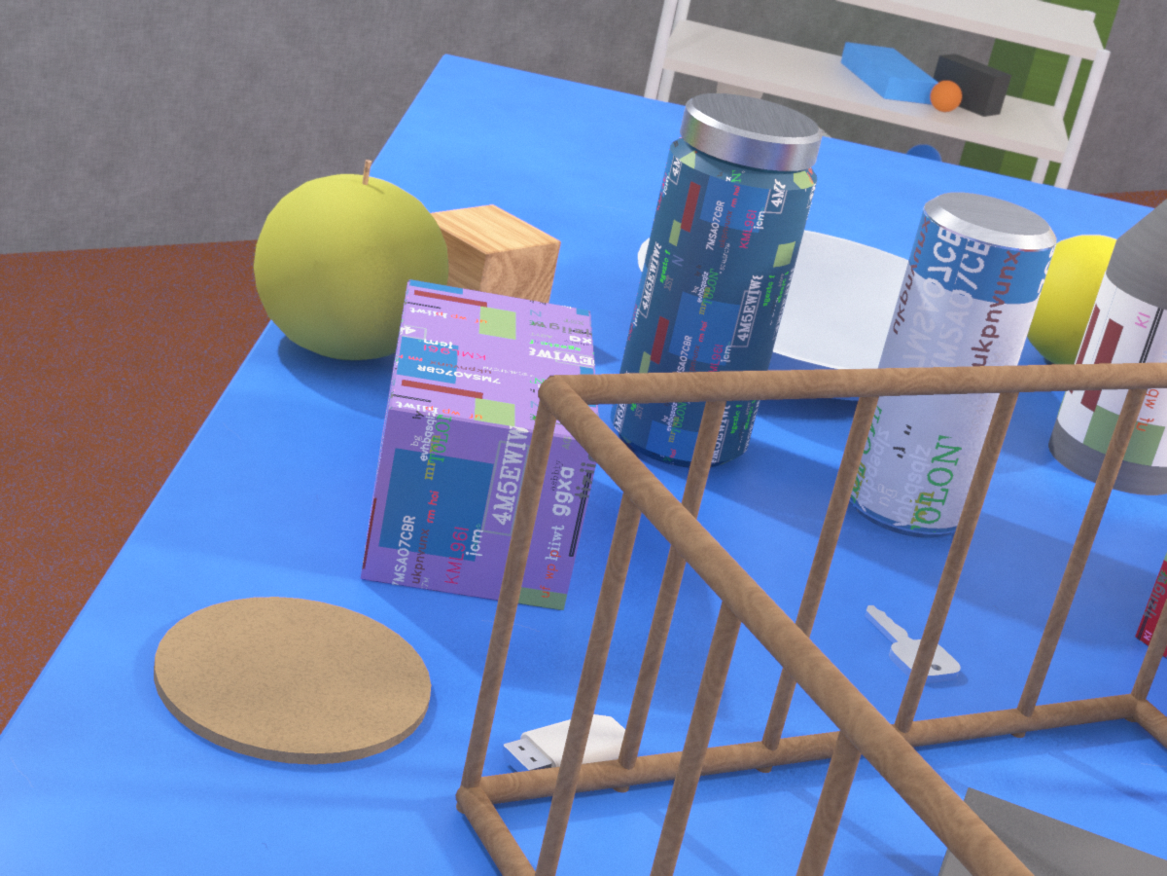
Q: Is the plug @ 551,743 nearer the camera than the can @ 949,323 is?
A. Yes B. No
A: A
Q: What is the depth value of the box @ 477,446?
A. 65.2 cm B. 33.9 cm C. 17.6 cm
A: A
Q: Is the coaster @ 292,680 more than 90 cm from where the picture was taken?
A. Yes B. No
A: B
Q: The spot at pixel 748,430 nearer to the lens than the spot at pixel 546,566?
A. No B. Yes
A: A
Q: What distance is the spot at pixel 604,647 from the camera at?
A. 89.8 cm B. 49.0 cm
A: B
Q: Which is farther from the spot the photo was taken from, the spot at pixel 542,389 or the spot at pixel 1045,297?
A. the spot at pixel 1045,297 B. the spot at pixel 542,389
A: A
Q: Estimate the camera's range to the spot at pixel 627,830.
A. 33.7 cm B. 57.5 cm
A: B
